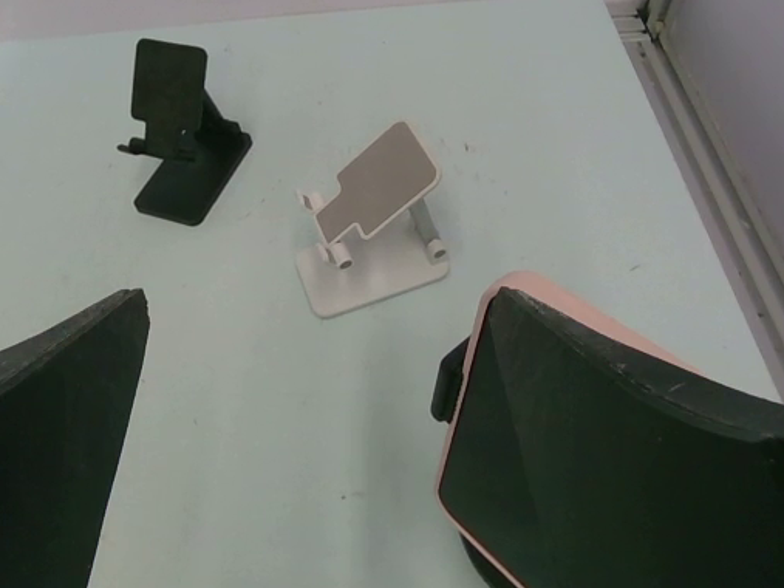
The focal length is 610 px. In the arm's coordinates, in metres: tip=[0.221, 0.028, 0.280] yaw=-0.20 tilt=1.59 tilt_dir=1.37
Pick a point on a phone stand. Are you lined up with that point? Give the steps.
Phone stand: pixel (186, 152)
Spot straight below the gripper: (382, 556)
Gap right in the picture: about -0.140 m
Gap up in the picture: about 0.293 m
Picture right, in the arm's axes = (cos(yaw), sin(yaw)) = (cos(-0.20), sin(-0.20)) = (0.980, -0.199)
Picture up, in the arm's axes = (-sin(yaw), cos(yaw)) = (0.199, 0.980)
Move = gap right * picture right + gap up * picture up = -0.140 * (0.980, -0.199) + 0.293 * (0.199, 0.980) = (-0.079, 0.315) m
Goal = tip + move = (0.221, 0.028) + (-0.079, 0.315) = (0.142, 0.343) m
Distance to move = sqrt((-0.079)^2 + 0.315^2) = 0.325 m
Lined up (within 0.02 m)? 0.325 >= 0.02, so no
